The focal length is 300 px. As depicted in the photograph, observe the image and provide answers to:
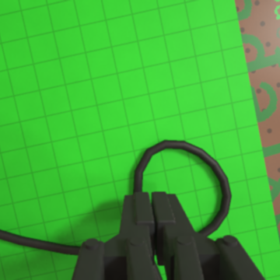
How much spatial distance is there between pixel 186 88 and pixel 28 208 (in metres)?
0.10

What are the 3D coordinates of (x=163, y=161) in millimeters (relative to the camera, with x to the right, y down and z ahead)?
(12, 11, 154)

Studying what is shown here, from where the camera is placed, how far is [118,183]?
6.06 inches

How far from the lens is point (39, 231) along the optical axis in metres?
0.15

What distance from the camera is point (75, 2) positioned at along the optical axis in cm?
14.7

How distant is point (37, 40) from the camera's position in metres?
0.15

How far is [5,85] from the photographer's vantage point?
0.15 m

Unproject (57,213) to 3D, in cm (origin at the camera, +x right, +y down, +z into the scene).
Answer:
(-4.3, 3.8, 15.3)

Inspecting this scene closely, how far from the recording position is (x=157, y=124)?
15.3cm

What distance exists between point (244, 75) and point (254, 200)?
6.5 cm

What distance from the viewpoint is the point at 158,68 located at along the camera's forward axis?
0.15 meters

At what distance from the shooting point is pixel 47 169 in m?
0.15

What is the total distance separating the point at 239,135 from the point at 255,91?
2.3 centimetres

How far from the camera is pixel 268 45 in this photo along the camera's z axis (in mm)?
154

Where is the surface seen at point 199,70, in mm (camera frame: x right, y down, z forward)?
(30, -35, 153)
